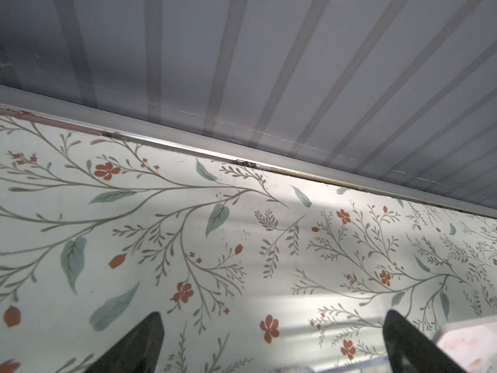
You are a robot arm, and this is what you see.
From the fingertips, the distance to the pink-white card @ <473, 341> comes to 5 in.
